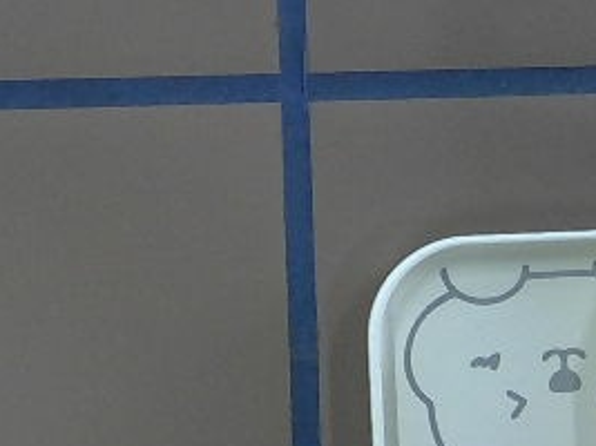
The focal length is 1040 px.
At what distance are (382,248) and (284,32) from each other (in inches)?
3.23

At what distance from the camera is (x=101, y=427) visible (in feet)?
1.14

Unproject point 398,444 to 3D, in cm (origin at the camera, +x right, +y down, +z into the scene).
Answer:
(3.4, 7.6, 36.3)

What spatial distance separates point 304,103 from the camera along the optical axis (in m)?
0.36

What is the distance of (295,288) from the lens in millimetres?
358

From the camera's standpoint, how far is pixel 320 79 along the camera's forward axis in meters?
0.36

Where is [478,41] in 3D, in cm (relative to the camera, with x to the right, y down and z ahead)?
(6.3, -6.4, 36.8)

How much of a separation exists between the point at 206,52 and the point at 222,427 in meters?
0.13

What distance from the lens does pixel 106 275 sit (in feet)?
1.14

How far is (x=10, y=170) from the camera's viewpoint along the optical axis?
340 millimetres

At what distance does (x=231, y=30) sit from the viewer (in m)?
0.35

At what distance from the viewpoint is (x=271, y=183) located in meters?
0.36

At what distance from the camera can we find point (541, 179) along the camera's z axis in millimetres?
373

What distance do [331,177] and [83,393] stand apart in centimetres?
11.2

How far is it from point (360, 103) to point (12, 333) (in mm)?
142

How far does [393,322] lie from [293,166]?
0.06m

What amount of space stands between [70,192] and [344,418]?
12.2 cm

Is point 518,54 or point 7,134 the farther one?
point 518,54

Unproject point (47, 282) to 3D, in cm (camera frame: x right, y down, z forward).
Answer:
(-8.4, 2.0, 34.3)
